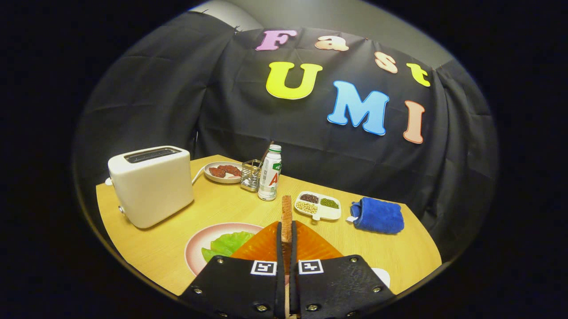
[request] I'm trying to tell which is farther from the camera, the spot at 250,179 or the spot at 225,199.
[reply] the spot at 250,179
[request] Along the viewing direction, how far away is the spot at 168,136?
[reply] approximately 69.8 cm
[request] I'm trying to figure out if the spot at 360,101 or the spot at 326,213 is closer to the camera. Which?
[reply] the spot at 326,213
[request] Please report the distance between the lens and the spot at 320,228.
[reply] approximately 37.6 cm
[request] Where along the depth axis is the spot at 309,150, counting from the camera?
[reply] approximately 75.7 cm
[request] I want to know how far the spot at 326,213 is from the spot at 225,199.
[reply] approximately 33.2 cm
